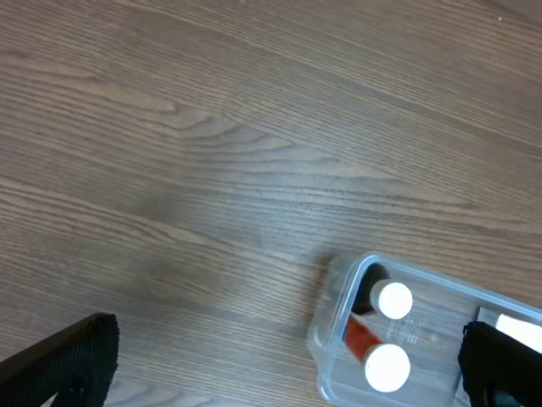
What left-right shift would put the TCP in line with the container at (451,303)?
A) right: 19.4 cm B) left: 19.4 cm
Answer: A) right: 19.4 cm
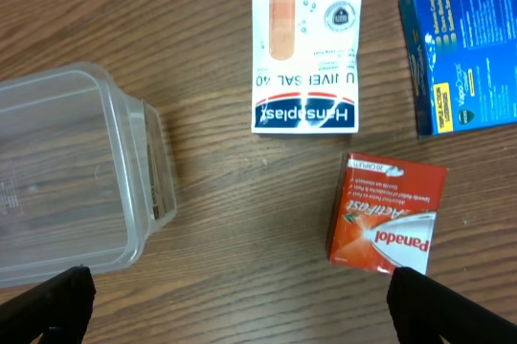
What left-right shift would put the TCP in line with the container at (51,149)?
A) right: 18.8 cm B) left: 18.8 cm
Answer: B) left: 18.8 cm
